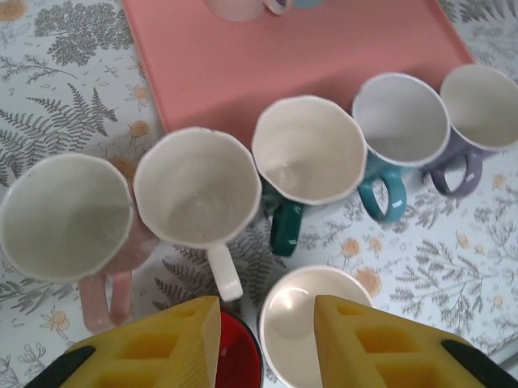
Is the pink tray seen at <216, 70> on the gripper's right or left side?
Left
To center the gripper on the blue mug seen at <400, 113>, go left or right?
Right
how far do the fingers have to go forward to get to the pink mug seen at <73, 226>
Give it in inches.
4.6 inches
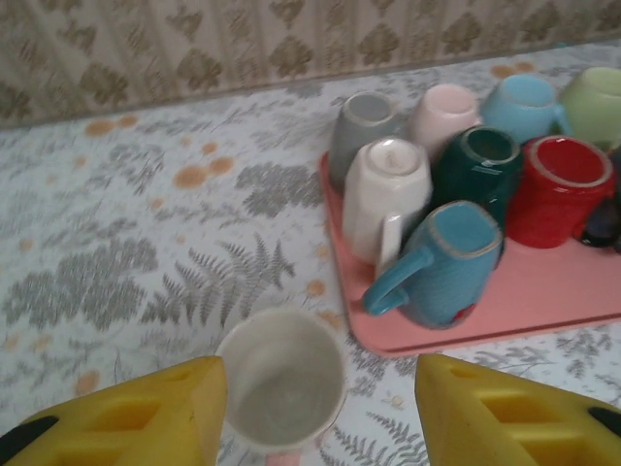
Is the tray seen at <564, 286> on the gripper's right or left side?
Right
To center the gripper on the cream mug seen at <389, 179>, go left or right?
Right
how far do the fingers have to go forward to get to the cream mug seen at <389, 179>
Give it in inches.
8.9 inches
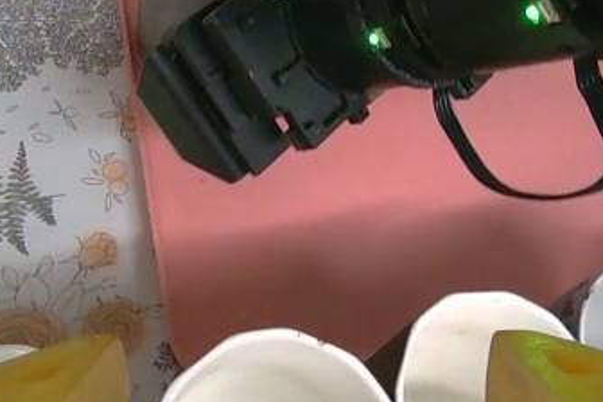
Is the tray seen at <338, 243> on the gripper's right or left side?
Right
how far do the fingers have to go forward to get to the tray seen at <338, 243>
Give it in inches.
9.4 inches
